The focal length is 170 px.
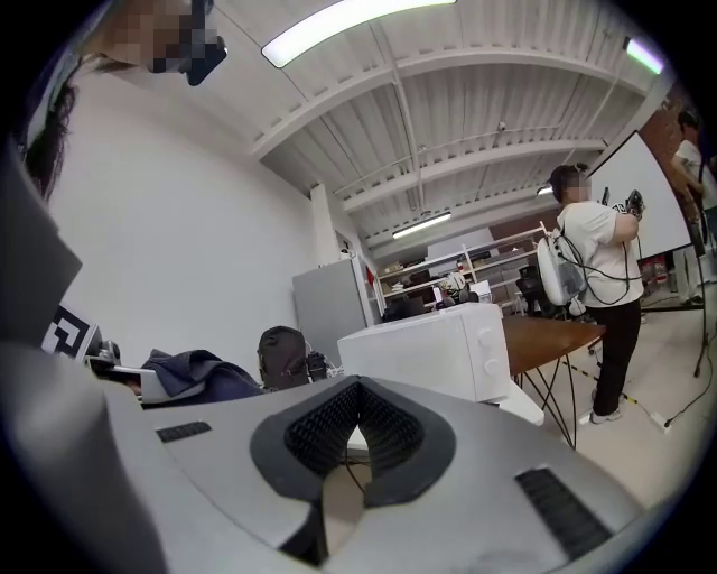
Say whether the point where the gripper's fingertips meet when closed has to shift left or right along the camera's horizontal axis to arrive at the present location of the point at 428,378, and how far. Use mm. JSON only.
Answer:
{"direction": "right", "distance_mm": 184}

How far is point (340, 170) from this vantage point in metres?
1.935

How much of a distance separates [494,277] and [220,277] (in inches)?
221.84

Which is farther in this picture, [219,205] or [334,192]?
[334,192]

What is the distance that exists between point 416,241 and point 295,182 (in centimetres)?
301.0

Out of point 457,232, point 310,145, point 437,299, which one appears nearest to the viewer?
point 310,145

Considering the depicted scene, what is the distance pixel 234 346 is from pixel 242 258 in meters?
0.572

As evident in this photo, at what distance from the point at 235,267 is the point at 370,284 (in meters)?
0.975

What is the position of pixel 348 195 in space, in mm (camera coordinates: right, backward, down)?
(-187, -2460, -1470)

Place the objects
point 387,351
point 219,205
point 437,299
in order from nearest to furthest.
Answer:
point 387,351 < point 219,205 < point 437,299

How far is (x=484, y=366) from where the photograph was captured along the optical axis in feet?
1.111

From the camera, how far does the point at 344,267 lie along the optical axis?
116.3 cm

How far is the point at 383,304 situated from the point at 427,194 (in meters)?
2.428

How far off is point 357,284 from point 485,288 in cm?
235.9

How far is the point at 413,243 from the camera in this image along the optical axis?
396.4 cm

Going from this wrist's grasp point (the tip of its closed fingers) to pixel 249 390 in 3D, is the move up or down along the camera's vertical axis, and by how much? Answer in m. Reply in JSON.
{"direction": "down", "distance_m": 0.068}

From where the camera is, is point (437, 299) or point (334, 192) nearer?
point (334, 192)

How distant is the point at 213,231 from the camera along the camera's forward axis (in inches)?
32.04

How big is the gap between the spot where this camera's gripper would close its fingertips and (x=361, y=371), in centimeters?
40.4

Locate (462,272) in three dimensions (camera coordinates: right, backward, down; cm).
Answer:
(206.3, -314.5, -32.8)

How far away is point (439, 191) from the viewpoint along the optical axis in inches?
106.72

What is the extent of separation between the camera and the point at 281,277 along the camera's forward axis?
1.289 m

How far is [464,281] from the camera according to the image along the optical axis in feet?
5.610

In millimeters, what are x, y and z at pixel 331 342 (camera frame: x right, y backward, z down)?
(-206, -1129, 369)

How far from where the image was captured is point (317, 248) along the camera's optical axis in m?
1.923

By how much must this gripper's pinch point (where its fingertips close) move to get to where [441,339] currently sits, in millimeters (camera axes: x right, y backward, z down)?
(210, -286, 73)
